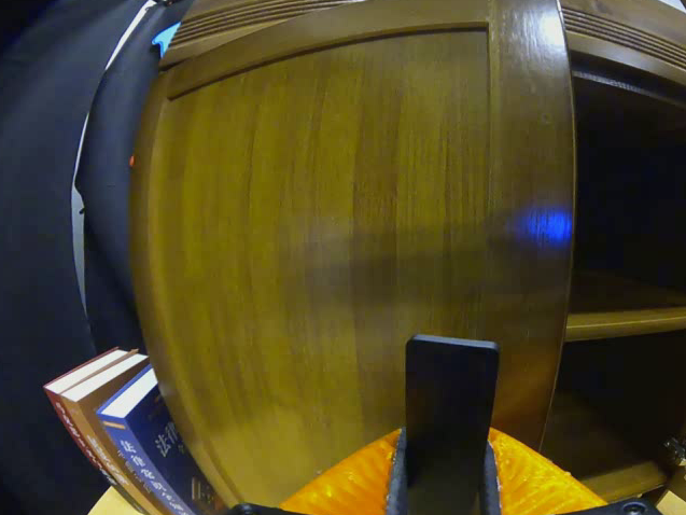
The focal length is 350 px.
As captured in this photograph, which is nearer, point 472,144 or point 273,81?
point 472,144

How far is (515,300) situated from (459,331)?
0.094 ft

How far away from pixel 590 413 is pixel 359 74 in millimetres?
603

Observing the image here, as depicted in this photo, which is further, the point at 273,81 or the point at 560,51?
the point at 273,81

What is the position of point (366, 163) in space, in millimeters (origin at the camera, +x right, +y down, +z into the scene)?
(8, -44, 137)

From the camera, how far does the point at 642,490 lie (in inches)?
7.98

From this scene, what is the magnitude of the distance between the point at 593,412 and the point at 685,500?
254 mm

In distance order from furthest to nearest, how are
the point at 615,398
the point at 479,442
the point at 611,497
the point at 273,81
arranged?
the point at 615,398 > the point at 611,497 > the point at 273,81 > the point at 479,442

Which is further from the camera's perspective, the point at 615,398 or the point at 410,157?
the point at 615,398

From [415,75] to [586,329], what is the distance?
0.658 ft

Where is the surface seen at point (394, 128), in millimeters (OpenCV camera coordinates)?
(18, -60, 131)

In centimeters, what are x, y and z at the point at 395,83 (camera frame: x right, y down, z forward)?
(1.7, -8.5, 13.0)

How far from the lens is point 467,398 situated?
0.094m

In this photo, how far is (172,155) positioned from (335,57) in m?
0.115

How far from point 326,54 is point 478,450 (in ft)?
0.641

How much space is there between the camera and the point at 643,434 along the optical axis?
277 mm

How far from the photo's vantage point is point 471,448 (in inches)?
3.69

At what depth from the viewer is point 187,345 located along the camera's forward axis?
8.46 inches

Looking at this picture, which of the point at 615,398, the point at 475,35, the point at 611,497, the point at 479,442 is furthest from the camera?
the point at 615,398

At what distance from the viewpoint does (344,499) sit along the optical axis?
78 millimetres

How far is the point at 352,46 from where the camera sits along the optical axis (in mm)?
132

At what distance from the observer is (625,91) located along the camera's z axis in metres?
0.165

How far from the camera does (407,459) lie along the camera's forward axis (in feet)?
0.338
